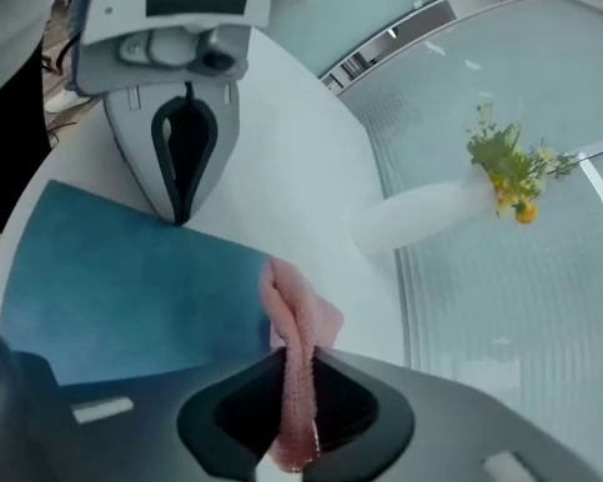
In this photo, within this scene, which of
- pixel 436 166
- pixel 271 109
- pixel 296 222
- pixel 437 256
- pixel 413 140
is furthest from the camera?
pixel 413 140

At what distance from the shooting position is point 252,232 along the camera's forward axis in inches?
8.24

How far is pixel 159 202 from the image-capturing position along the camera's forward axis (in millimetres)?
117

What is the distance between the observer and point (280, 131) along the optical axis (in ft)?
1.081

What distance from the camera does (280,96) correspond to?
39.9 cm

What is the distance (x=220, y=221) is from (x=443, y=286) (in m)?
0.478

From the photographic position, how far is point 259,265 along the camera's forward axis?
191 millimetres

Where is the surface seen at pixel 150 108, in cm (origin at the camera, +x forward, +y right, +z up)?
(8.3, -9.0, 8.2)

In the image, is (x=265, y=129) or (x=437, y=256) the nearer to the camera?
(x=265, y=129)

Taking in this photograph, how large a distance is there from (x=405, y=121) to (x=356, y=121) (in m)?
0.228

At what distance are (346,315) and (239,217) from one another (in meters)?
0.204

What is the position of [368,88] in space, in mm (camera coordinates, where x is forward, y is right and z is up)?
(939, 401, 925)

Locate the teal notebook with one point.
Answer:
[125, 297]

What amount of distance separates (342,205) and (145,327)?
1.169ft

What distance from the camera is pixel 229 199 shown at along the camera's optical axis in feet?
0.668

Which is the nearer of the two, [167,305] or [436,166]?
[167,305]

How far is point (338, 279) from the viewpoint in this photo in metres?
0.283

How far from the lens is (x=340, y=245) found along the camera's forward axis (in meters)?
0.315
